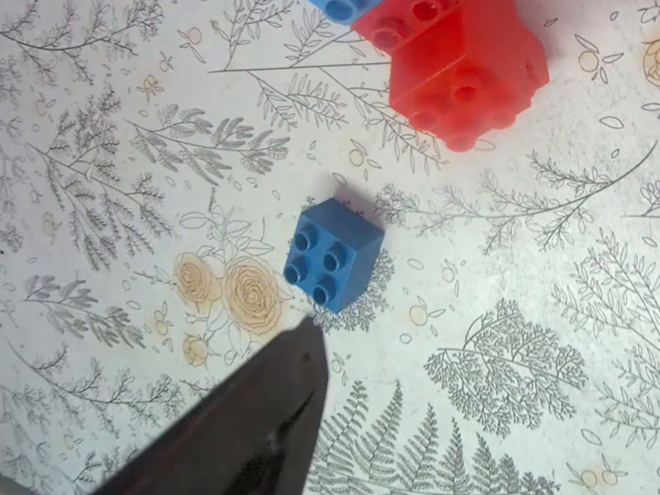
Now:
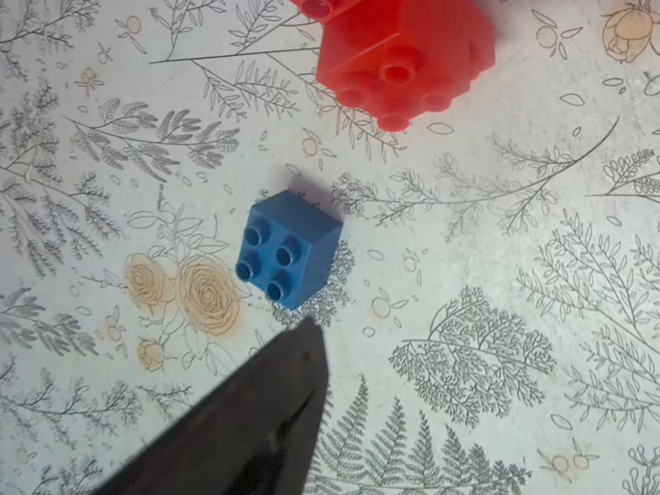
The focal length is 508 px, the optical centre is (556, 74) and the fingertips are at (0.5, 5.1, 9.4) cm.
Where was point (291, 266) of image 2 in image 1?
[336, 272]
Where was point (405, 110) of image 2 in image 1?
[472, 130]
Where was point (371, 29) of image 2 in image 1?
[438, 54]
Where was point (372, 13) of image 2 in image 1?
[437, 40]
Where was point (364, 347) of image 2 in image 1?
[400, 354]
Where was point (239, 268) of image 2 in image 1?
[287, 272]
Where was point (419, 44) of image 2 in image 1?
[483, 66]
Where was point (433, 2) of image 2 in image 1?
[491, 27]
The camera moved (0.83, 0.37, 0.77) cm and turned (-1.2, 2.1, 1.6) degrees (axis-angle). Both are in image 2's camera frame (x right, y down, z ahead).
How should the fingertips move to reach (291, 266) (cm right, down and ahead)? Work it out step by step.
In image 1: (336, 272)
Lens distortion: small
With the camera's turn undone = (336, 272) rotated by (1.2, -2.1, -1.6) degrees = (321, 269)
Disparity in x = 321 - 291 = 30 px
Pixels from centre = 321 - 556 = -235 px
Depth = (focal length * move right - pixels from centre * move ahead) / disparity = (508 * 0.83 - (-235) * 0.77) / 30 = (421.64 - (-180.95)) / 30 = 602.59 / 30 = 20.1 cm
Right of the camera ~ -10.5 cm
Down from the camera ~ 7.1 cm
From the fingertips = (right, down, depth) - fingertips = (-10.5, 7.1, 20.1) - (0.5, 5.1, 9.4) = (-11.0, 2.0, 10.7) cm
Between the fingers? no
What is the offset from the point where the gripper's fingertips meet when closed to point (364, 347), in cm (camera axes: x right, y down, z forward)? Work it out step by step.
In image 1: (400, 354)
Lens distortion: small
With the camera's turn undone = (400, 354) rotated by (1.2, -2.1, -1.6) degrees = (389, 348)
Disparity in x = 389 - 364 = 25 px
Pixels from centre = 389 - 556 = -167 px
Depth = (focal length * move right - pixels from centre * move ahead) / disparity = (508 * 0.83 - (-167) * 0.77) / 25 = (421.64 - (-128.59)) / 25 = 550.23 / 25 = 22.0 cm
Right of the camera ~ -8.3 cm
Down from the camera ~ 11.1 cm
From the fingertips = (right, down, depth) - fingertips = (-8.3, 11.1, 22.0) - (0.5, 5.1, 9.4) = (-8.8, 6.0, 12.6) cm
Between the fingers? no
